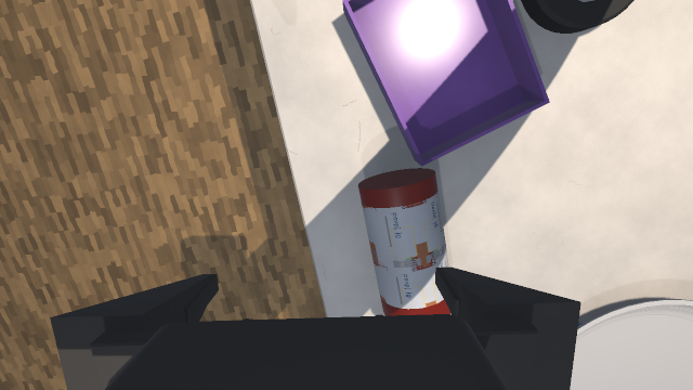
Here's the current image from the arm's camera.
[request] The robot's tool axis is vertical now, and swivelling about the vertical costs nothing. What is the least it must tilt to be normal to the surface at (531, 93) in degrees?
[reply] 90°
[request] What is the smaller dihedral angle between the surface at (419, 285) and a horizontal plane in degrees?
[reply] 2°
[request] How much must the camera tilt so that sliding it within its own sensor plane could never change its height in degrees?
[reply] 14°
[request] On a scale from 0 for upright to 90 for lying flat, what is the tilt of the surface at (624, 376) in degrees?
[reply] 90°
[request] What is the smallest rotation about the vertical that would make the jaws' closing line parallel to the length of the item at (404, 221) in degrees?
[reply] 80°
